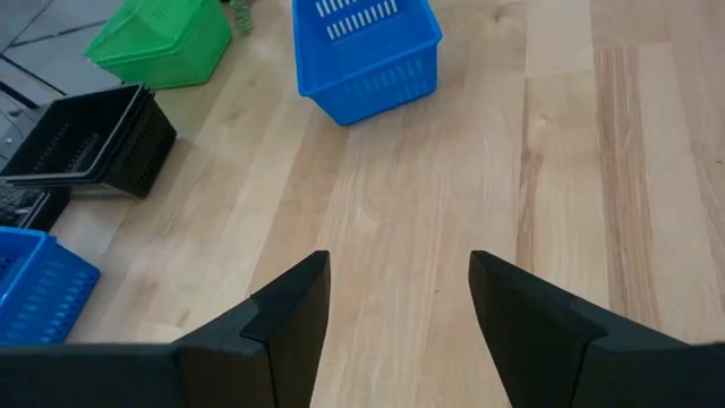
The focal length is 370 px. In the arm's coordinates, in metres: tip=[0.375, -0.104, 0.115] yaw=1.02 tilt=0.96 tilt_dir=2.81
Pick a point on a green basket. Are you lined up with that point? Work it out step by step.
Green basket: at (160, 43)
Where the gripper would land, going straight down: (448, 354)
Gap right in the image ≈ -0.264 m
Gap up in the image ≈ 0.323 m
Image right, in the arm's axes = (cos(yaw), sin(yaw)) = (cos(1.02), sin(1.02)) = (0.523, 0.852)
Image up, in the arm's axes = (-sin(yaw), cos(yaw)) = (-0.852, 0.523)
Move = gap right * image right + gap up * image up = -0.264 * (0.523, 0.852) + 0.323 * (-0.852, 0.523) = (-0.413, -0.056) m
Goal = tip + move = (0.375, -0.104) + (-0.413, -0.056) = (-0.038, -0.160) m
Distance to move = sqrt((-0.413)^2 + (-0.056)^2) = 0.417 m
Lined up (within 0.02 m)? 0.417 >= 0.02, so no
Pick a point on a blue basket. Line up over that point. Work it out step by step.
Blue basket: at (366, 40)
Where the gripper would land, going straight down: (448, 354)
Gap right in the image ≈ -0.044 m
Gap up in the image ≈ 0.307 m
Image right, in the arm's axes = (cos(yaw), sin(yaw)) = (cos(1.02), sin(1.02)) = (0.523, 0.852)
Image up, in the arm's axes = (-sin(yaw), cos(yaw)) = (-0.852, 0.523)
Move = gap right * image right + gap up * image up = -0.044 * (0.523, 0.852) + 0.307 * (-0.852, 0.523) = (-0.285, 0.123) m
Goal = tip + move = (0.375, -0.104) + (-0.285, 0.123) = (0.090, 0.019) m
Distance to move = sqrt((-0.285)^2 + 0.123^2) = 0.310 m
Lined up already (within 0.02 m)? 0.310 >= 0.02, so no
